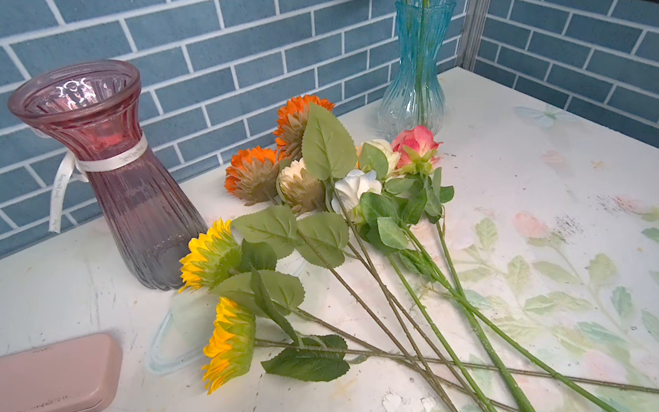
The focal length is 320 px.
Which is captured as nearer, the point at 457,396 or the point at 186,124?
the point at 457,396

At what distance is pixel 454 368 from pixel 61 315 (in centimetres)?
45.3

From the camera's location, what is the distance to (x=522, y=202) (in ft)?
1.537

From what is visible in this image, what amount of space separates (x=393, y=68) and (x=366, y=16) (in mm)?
137

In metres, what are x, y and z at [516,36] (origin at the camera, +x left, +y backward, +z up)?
(-0.395, -0.718, 0.327)

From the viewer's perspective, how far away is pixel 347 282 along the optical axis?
1.268 ft

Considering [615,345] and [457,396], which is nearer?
[457,396]

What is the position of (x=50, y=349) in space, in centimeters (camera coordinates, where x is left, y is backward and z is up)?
(28.4, -31.7, -13.7)

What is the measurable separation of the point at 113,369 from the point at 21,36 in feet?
1.141

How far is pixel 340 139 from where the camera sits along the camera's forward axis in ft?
1.343

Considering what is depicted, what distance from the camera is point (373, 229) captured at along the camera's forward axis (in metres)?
0.402

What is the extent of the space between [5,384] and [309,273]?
314 mm

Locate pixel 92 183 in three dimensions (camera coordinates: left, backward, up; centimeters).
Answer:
(22.5, -31.5, 1.8)

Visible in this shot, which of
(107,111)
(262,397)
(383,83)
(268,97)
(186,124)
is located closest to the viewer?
(107,111)

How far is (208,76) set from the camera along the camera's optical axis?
522 millimetres

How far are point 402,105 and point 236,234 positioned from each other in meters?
0.322

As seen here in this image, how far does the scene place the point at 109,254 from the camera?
0.442 meters

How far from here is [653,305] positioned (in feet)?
1.123

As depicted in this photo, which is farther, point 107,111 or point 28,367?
point 28,367

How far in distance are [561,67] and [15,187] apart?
933mm

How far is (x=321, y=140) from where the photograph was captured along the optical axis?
0.413 m

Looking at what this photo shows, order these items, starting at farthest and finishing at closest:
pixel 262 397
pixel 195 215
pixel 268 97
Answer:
pixel 268 97, pixel 195 215, pixel 262 397

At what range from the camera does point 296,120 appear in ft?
1.536
